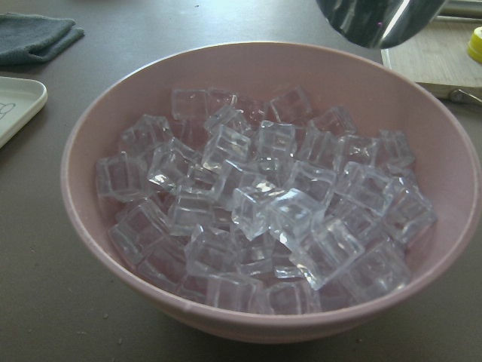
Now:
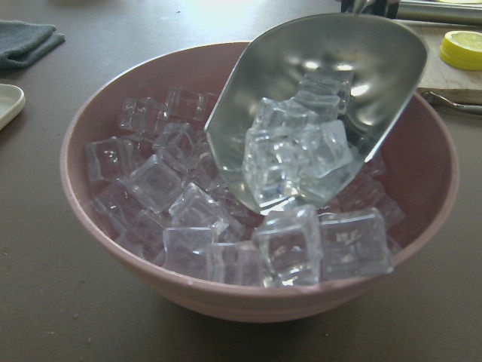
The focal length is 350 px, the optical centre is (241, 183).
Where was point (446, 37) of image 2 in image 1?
[476, 33]
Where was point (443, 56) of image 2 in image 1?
[472, 53]
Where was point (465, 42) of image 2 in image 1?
out of view
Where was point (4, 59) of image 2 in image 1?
[25, 53]
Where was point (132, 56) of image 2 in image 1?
[152, 51]
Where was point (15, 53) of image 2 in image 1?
[36, 48]
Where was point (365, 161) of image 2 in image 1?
moved
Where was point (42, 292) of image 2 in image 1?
[71, 291]
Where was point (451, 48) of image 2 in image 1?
[480, 45]
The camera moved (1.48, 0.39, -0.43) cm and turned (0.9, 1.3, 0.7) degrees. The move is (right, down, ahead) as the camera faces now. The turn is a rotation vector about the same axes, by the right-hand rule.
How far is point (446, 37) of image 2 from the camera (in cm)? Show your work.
In image 1: (476, 33)
Lens distortion: small
Corrected for the turn = (476, 33) rotated by (-0.9, -1.3, -0.7) degrees = (461, 39)
Shift in x = 461 − 446 = 15 px
Pixels from centre = 461 − 241 = 220 px
Depth = (focal length × move right − pixels from centre × move ahead) / shift = (350 × 1.48 − 220 × (-0.43)) / 15 = (518 − (-94.6)) / 15 = 612.6 / 15 = 40.8 cm
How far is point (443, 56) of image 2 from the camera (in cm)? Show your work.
In image 1: (472, 53)
Lens distortion: small
Corrected for the turn = (472, 53) rotated by (-0.9, -1.3, -0.7) degrees = (458, 58)
Shift in x = 458 − 443 = 15 px
Pixels from centre = 458 − 241 = 217 px
Depth = (focal length × move right − pixels from centre × move ahead) / shift = (350 × 1.48 − 217 × (-0.43)) / 15 = (518 − (-93.31)) / 15 = 611.31 / 15 = 40.8 cm
